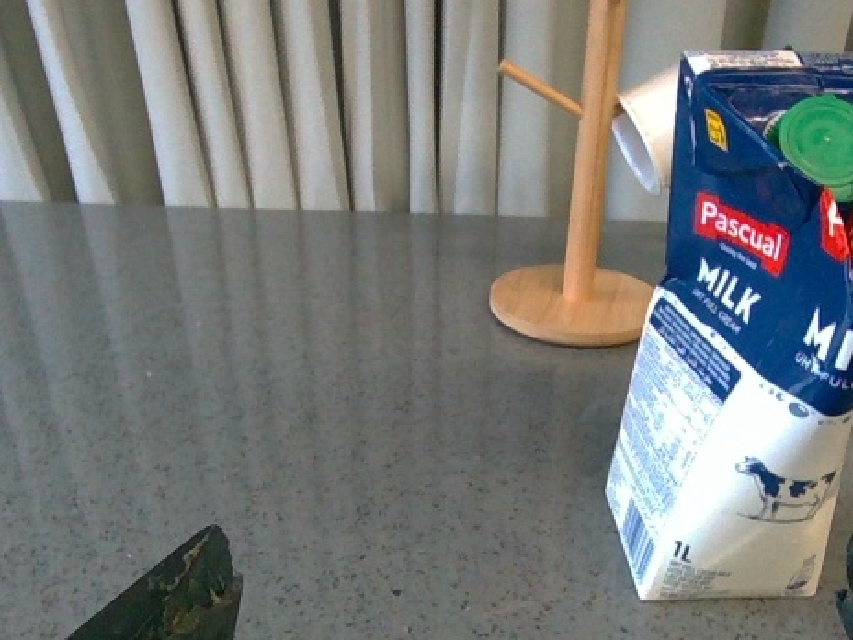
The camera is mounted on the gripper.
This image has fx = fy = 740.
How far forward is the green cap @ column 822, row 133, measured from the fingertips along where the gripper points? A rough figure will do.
15 cm
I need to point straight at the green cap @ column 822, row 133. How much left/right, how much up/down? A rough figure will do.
10 cm to the right; 2 cm up
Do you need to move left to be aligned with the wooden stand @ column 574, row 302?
no
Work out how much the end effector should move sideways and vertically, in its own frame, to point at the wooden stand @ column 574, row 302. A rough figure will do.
7 cm to the right; 15 cm down
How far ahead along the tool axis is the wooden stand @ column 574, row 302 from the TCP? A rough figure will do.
41 cm
